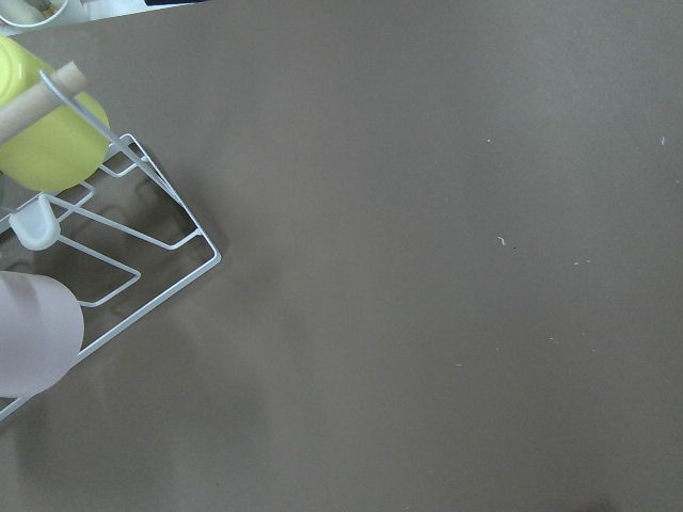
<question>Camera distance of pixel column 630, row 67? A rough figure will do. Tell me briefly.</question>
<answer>43 cm or so.</answer>
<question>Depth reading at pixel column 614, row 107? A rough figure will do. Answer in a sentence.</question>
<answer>Its depth is about 42 cm.</answer>
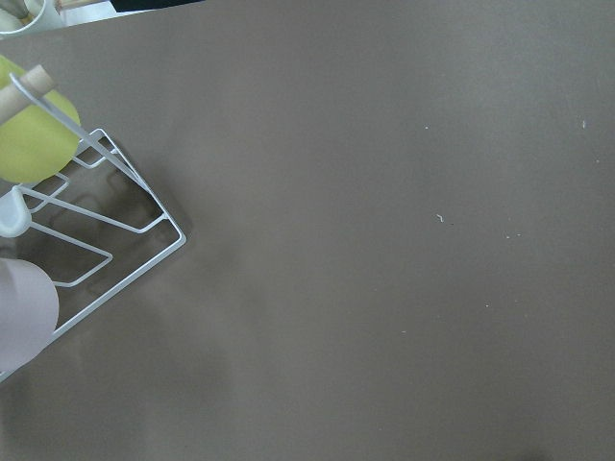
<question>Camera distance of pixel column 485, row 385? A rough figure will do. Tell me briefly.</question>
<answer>36 cm or so.</answer>
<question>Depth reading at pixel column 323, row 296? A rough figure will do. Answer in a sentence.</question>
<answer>Its depth is about 38 cm.</answer>
